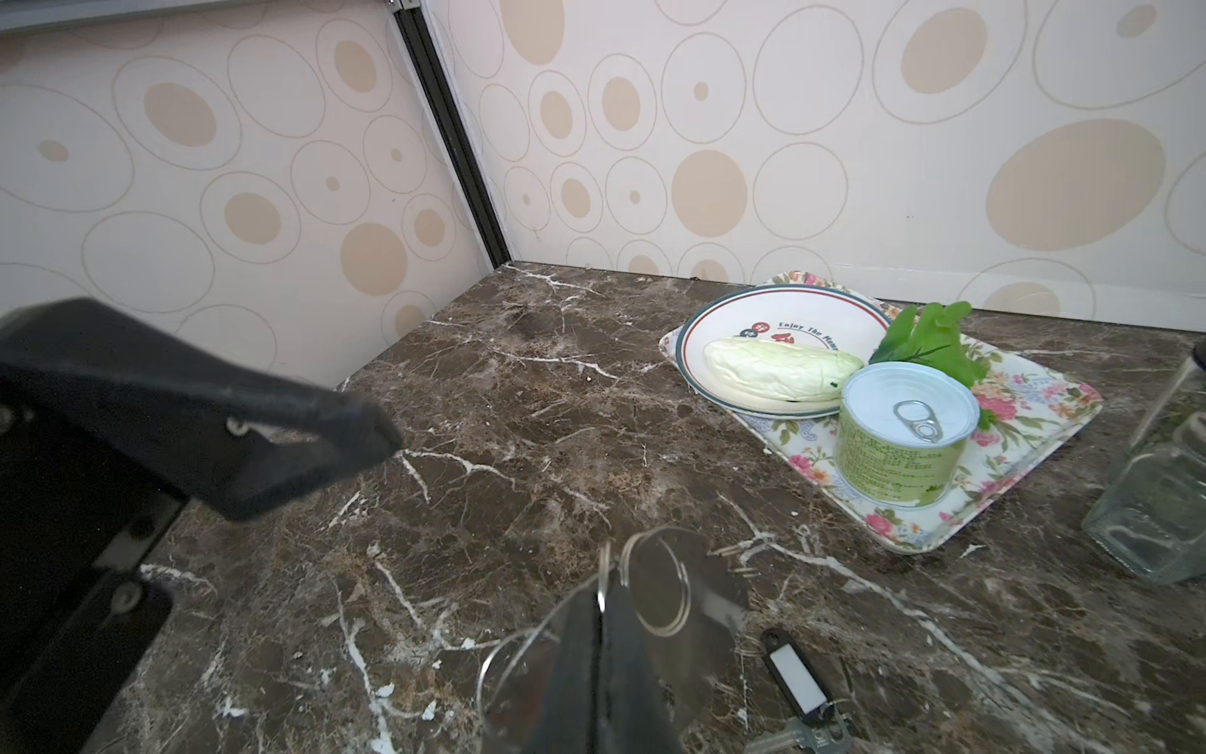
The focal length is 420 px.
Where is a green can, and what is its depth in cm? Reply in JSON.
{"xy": [911, 415], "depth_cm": 27.2}
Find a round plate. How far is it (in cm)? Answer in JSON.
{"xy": [806, 315], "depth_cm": 45.2}
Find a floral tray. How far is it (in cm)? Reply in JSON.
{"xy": [1040, 404], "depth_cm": 32.4}
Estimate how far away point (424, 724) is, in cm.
26.3
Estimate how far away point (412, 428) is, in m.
0.489
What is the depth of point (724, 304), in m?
0.484
